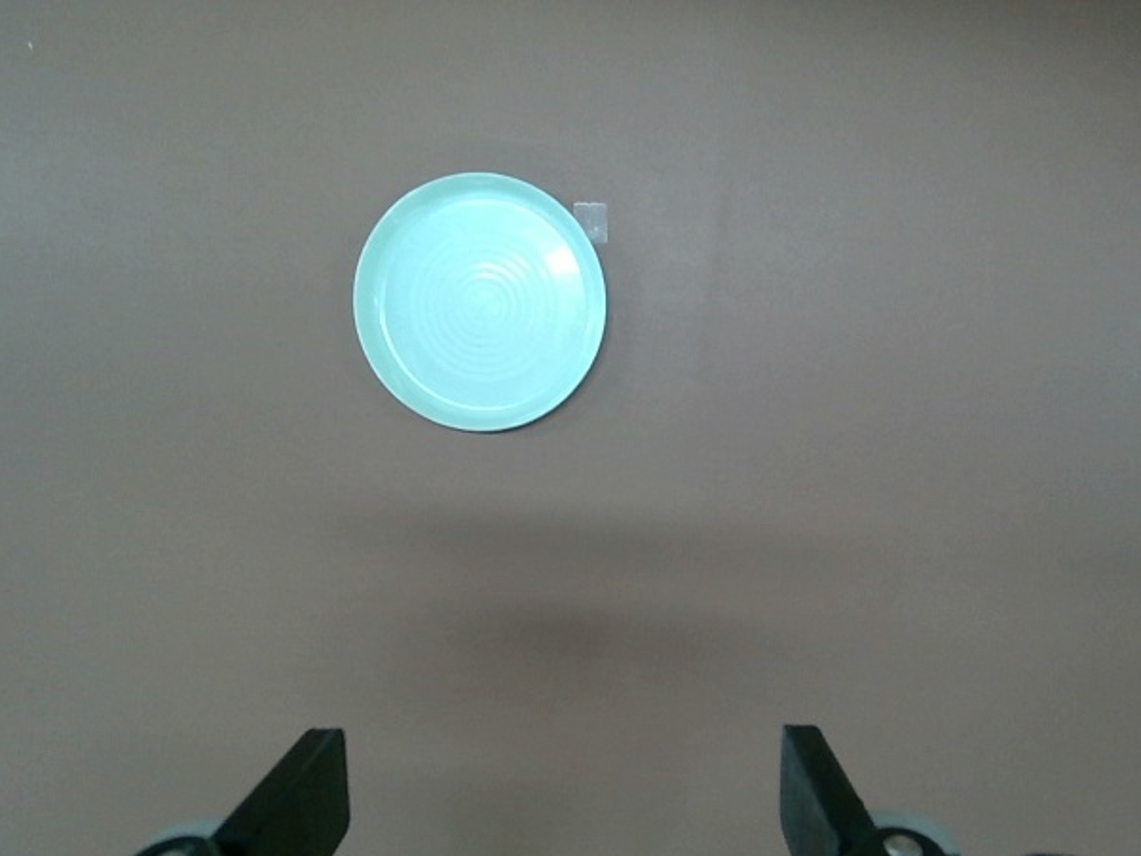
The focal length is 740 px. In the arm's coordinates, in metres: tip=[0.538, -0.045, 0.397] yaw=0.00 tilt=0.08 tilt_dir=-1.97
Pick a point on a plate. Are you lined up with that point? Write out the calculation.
Plate: at (481, 285)
Where the gripper would land: (614, 460)
Offset right in the image ~ -0.097 m
Offset up in the image ~ 0.133 m
Image right, in the arm's axes = (cos(yaw), sin(yaw)) = (cos(0.00), sin(0.00)) = (1.000, 0.000)
Image up, in the arm's axes = (-sin(yaw), cos(yaw)) = (0.000, 1.000)
Move = offset right * image right + offset up * image up = -0.097 * (1.000, 0.000) + 0.133 * (0.000, 1.000) = (-0.097, 0.133) m
Target = tip + move = (0.538, -0.045) + (-0.097, 0.133) = (0.441, 0.088) m
Distance to move = sqrt((-0.097)**2 + 0.133**2) = 0.165 m
Lined up (within 0.02 m)? 0.165 >= 0.02, so no
